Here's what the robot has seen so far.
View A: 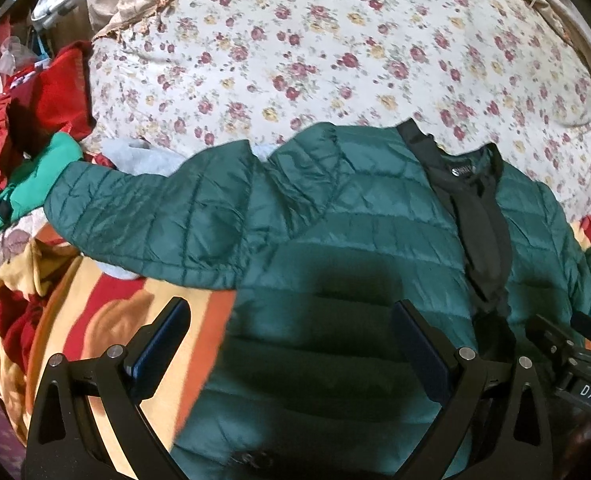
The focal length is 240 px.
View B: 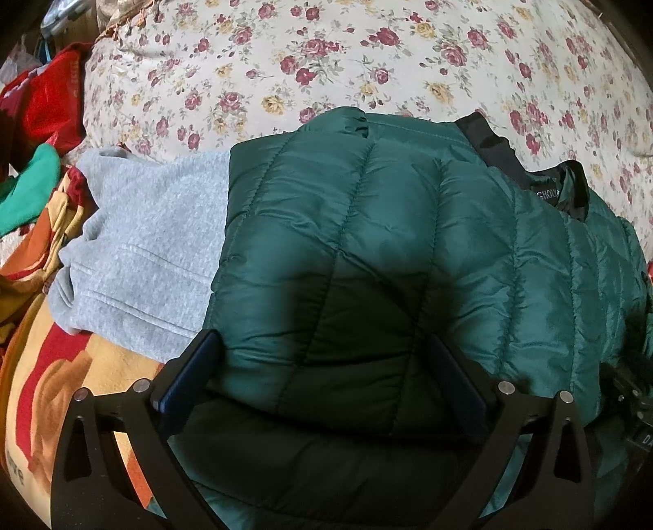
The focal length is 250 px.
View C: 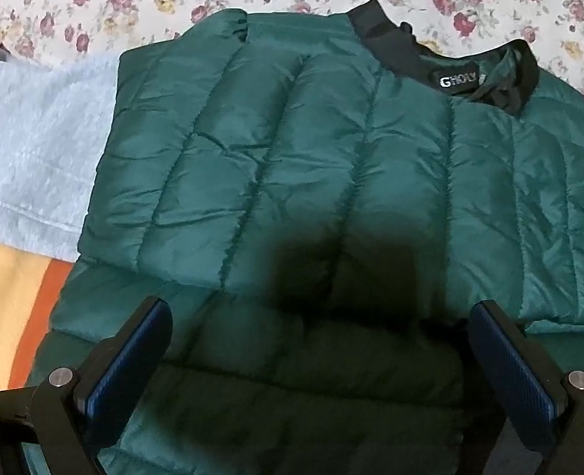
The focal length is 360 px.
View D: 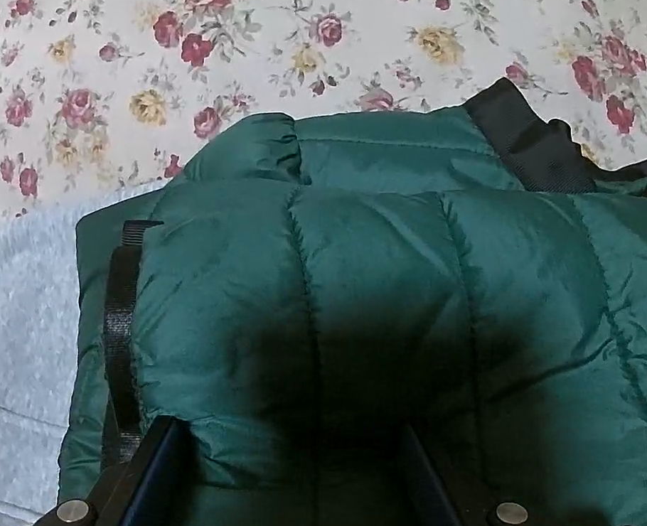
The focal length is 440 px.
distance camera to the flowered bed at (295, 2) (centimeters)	23
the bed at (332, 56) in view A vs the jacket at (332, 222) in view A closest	jacket
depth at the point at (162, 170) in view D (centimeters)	25
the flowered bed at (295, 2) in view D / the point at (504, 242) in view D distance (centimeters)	19
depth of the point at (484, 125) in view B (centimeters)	15
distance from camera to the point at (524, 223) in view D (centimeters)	12
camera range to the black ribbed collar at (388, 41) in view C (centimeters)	23
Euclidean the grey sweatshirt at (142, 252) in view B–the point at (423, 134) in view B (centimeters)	23
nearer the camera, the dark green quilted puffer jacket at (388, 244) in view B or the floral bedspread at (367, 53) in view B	dark green quilted puffer jacket
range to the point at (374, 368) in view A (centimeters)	15
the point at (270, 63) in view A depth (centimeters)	31
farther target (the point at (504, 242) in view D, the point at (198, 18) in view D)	point at (198, 18) in view D
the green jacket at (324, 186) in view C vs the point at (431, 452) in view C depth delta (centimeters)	6
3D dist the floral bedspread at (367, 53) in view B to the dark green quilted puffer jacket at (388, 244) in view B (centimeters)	23
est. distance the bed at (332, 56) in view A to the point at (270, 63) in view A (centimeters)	10
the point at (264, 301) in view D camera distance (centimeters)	11
